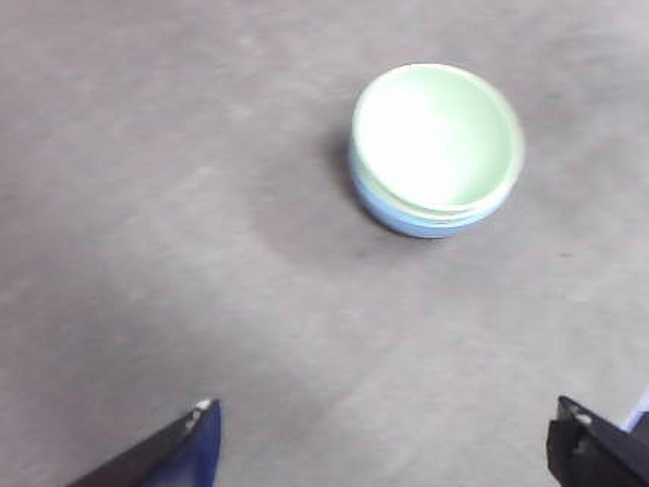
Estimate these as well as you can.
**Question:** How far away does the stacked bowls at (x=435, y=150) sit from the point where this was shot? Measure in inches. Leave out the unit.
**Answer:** 24.6

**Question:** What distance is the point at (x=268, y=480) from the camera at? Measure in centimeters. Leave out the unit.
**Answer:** 48.6

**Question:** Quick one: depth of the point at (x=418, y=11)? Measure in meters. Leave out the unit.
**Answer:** 0.749

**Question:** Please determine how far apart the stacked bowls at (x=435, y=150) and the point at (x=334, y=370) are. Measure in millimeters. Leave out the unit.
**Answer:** 230

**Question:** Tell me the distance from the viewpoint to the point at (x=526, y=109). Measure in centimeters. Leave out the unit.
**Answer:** 68.6

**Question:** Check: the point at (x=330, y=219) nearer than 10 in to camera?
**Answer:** Nope

